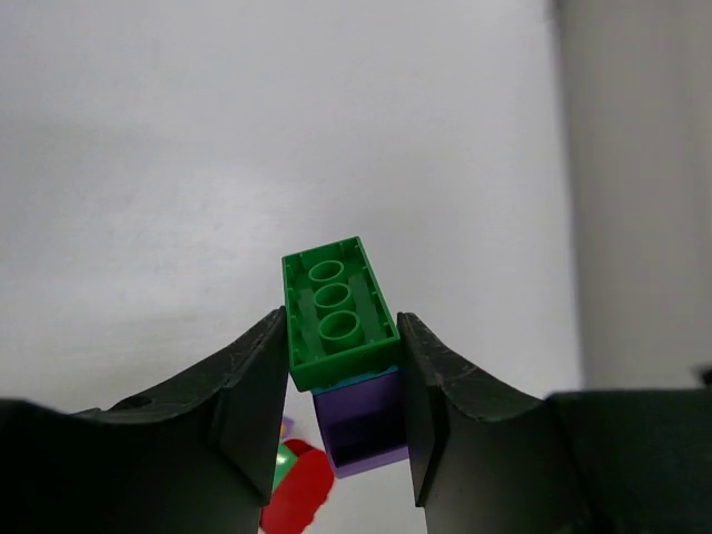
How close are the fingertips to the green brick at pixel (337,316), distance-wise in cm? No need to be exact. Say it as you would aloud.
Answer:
Two centimetres.
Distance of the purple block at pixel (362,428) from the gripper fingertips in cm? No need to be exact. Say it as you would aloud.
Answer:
Four centimetres.
